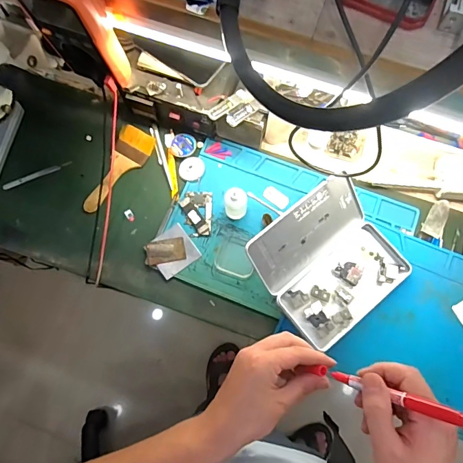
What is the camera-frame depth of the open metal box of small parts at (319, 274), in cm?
58.4
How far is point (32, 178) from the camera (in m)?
0.678
